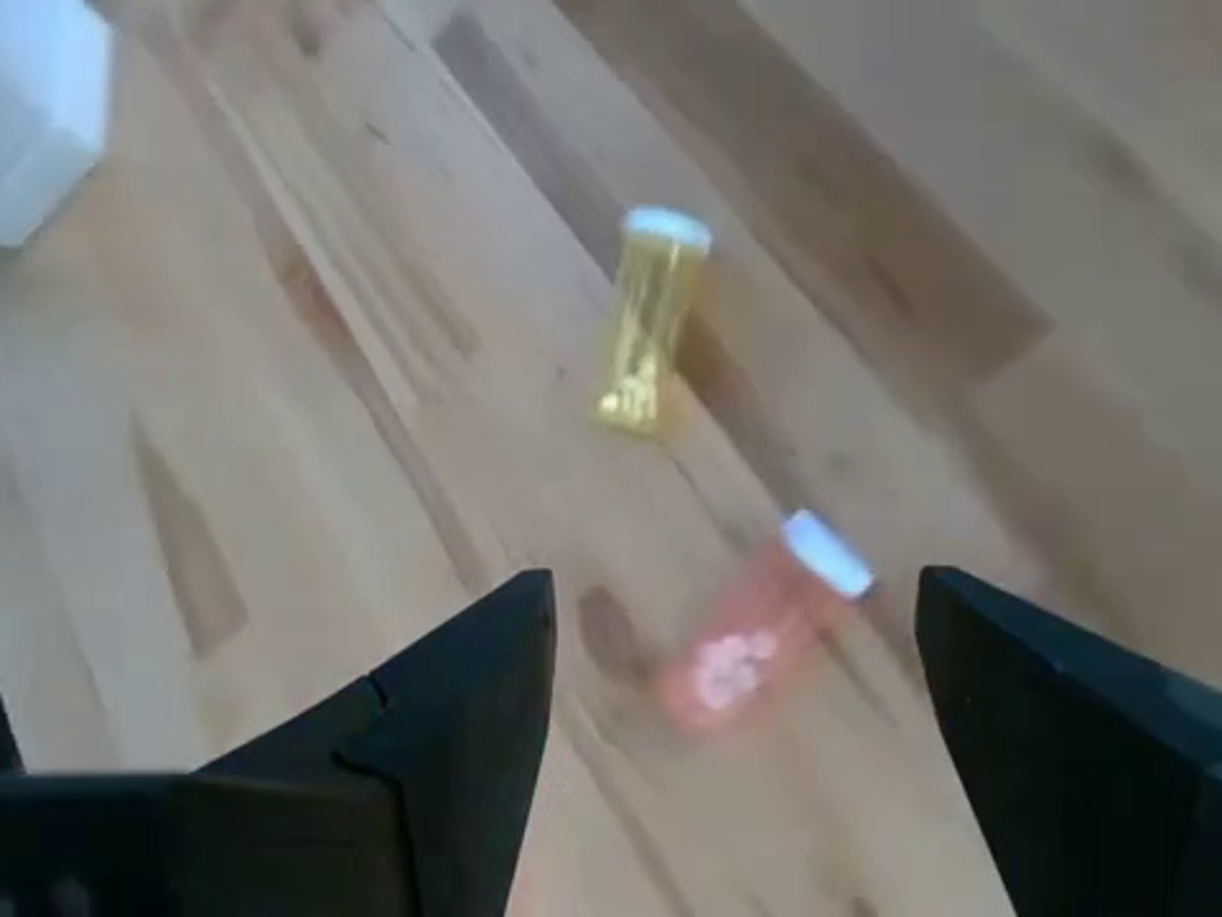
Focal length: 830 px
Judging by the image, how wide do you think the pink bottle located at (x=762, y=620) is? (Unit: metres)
0.03
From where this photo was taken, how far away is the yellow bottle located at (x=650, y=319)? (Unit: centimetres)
25
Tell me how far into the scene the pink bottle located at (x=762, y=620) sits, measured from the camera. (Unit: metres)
0.23
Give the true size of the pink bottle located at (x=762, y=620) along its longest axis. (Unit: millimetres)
71
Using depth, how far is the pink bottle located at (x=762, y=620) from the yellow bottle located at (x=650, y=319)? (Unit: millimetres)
96
